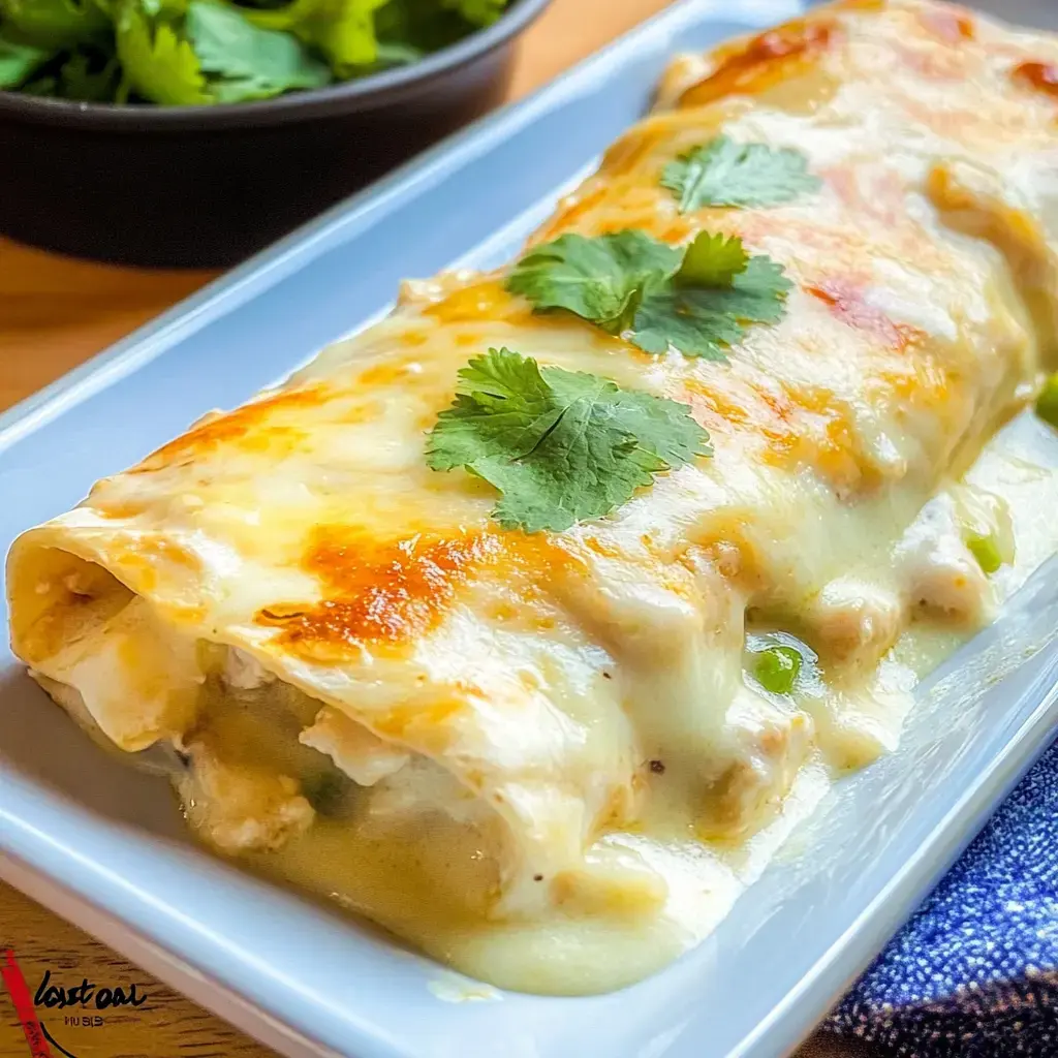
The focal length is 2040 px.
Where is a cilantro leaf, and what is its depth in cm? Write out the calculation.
Pixel: (558, 440)
Opposite edges: (435, 428), (710, 453)
Size in pixels = √((710 − 435)² + (453 − 428)²) = 276 px
Physical size ≈ 3.0 cm
Depth = focal length × physical size ÷ size in pixels = 2040 × 3.0 ÷ 276 = 22.2 cm
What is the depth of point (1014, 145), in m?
0.291
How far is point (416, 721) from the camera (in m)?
0.201
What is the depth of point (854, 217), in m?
0.270
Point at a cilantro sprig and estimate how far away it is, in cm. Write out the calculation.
Pixel: (657, 289)
Opposite edges: (511, 272), (784, 302)
Size in pixels = √((784 − 511)² + (302 − 272)²) = 275 px
Physical size ≈ 3.3 cm
Depth = focal length × physical size ÷ size in pixels = 2040 × 3.3 ÷ 275 = 24.5 cm
